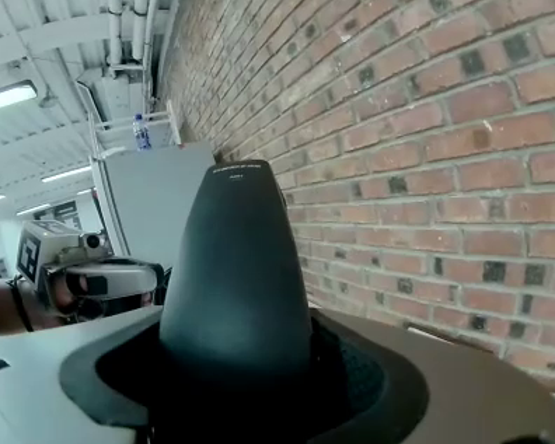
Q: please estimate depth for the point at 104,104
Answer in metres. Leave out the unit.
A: 1.771
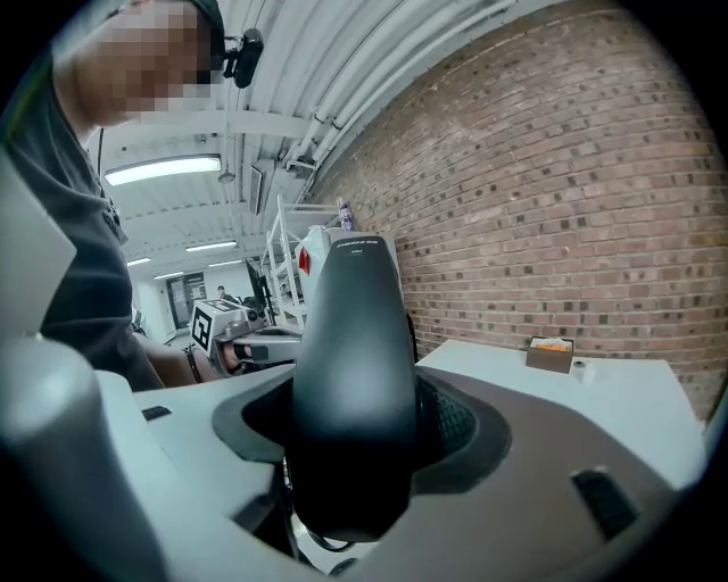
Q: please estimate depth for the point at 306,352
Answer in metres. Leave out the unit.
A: 0.093
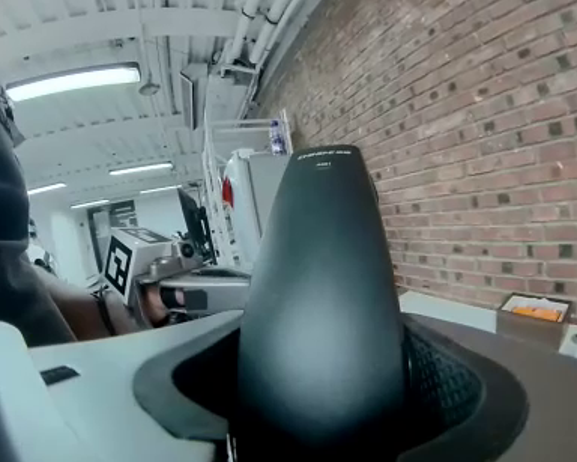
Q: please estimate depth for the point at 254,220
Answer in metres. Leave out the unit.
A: 1.023
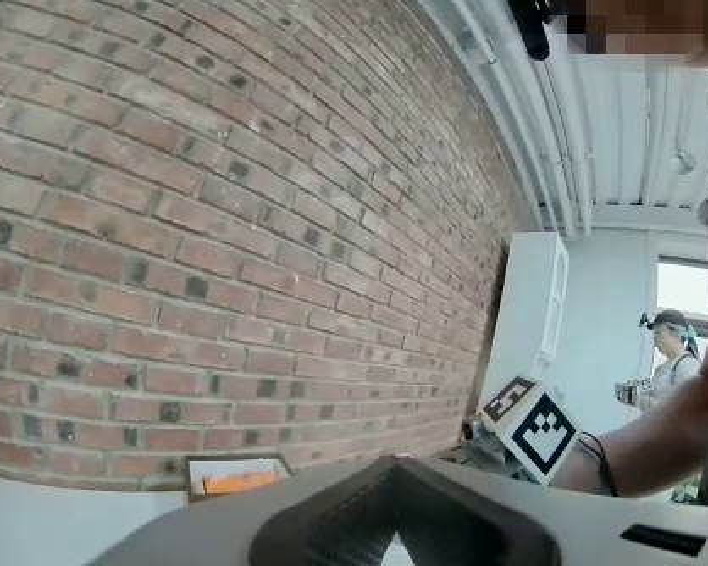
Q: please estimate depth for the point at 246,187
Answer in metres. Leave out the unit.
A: 0.507
